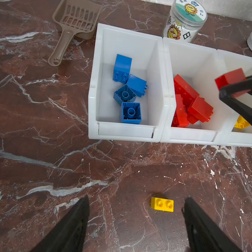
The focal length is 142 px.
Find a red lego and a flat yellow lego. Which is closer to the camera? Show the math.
Red lego: pixel (230, 80), depth ~ 17.9 cm
Flat yellow lego: pixel (162, 204), depth ~ 22.2 cm
Compare the depths: 17.9 < 22.2
Closer: red lego
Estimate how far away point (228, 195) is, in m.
0.274
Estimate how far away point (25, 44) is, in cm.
29.0
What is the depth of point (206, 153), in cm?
29.7
